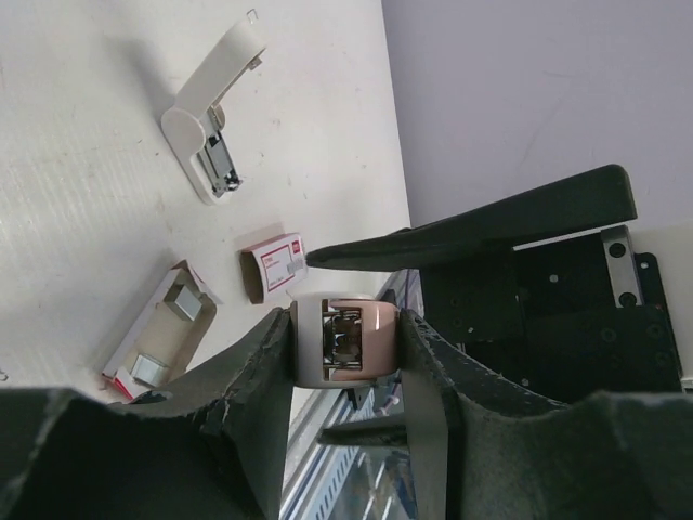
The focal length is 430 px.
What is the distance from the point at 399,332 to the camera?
121 millimetres

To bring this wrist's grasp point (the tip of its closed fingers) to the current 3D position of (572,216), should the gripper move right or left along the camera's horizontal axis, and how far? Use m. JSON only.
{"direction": "right", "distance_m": 0.086}

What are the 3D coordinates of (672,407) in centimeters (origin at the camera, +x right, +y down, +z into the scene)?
(2.5, 1.1, 3.2)

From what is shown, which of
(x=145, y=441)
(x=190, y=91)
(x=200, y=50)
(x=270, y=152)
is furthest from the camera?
(x=270, y=152)

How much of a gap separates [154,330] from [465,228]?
0.166 m

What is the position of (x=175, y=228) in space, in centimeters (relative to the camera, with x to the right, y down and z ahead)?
(-9.7, -2.1, 24.1)

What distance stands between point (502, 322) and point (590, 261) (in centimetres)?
4.5

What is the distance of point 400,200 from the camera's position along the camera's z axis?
27.47 inches

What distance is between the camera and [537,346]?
179mm

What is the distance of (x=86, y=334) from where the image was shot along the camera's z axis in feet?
0.618

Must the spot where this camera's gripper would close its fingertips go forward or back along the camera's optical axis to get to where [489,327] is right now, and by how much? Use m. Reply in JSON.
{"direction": "forward", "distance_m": 0.043}

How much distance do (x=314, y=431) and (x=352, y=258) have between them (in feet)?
0.942

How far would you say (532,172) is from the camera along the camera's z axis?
0.695 meters

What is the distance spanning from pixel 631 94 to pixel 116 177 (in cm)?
69.7

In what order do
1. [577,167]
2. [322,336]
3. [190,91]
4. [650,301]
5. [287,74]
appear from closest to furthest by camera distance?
[322,336]
[650,301]
[190,91]
[287,74]
[577,167]

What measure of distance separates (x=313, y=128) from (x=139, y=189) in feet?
0.745

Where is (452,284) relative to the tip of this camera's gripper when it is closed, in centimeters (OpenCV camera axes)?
(5.1, -0.8, 5.6)

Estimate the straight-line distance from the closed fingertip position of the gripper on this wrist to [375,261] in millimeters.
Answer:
30

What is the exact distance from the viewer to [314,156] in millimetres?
411

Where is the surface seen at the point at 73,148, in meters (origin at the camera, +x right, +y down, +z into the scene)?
(-0.121, -0.051, 0.186)

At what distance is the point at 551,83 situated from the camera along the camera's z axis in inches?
25.16

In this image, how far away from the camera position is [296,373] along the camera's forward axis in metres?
0.087

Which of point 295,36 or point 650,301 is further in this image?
point 295,36

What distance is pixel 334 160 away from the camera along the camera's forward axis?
45.3 cm

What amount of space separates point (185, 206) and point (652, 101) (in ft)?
2.217

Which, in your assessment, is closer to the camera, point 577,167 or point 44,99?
point 44,99
